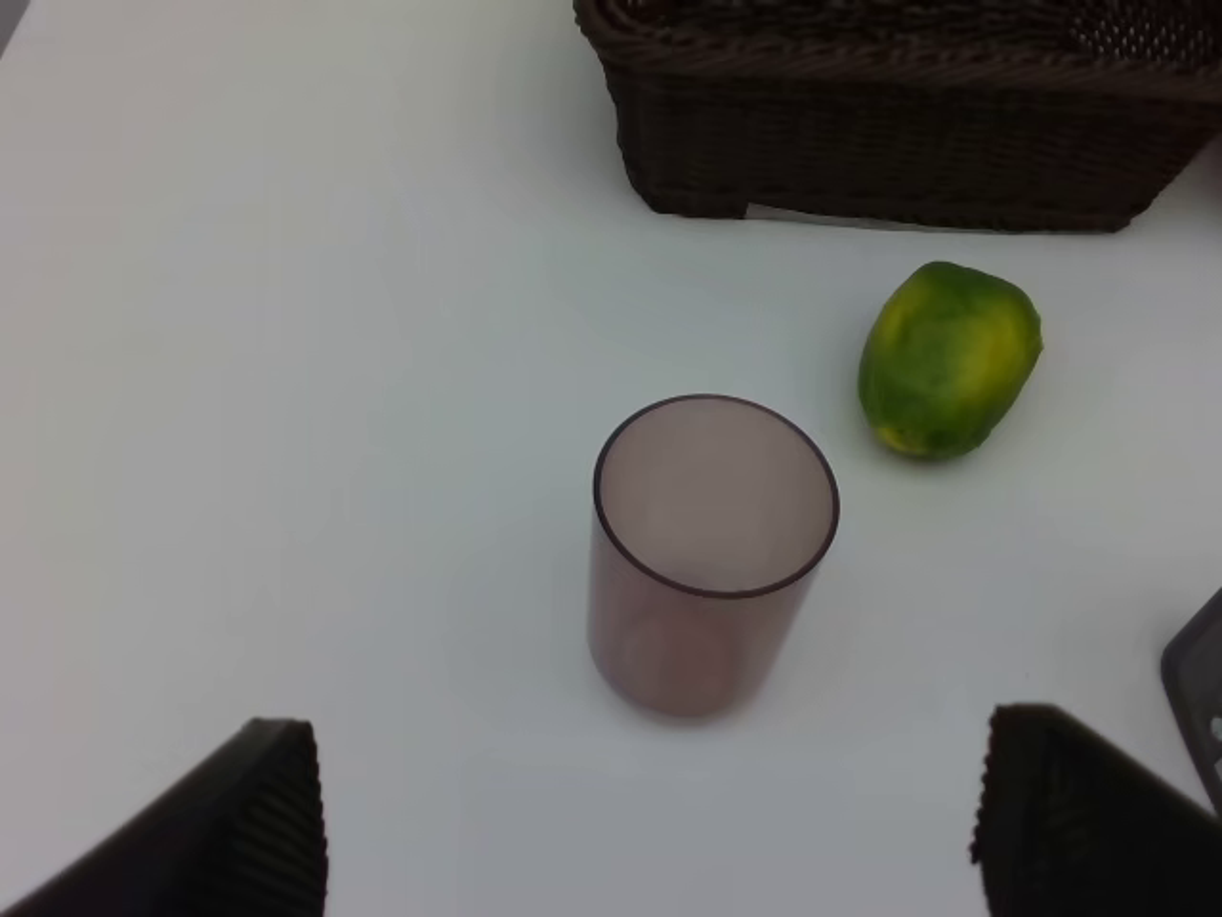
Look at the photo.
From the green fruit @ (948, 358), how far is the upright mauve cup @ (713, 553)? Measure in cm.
Approx. 12.1 centimetres
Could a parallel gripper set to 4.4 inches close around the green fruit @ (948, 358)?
Yes
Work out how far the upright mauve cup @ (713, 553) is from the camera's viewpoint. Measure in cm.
Approx. 38.6 centimetres
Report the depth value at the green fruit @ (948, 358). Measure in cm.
Approx. 42.8 centimetres
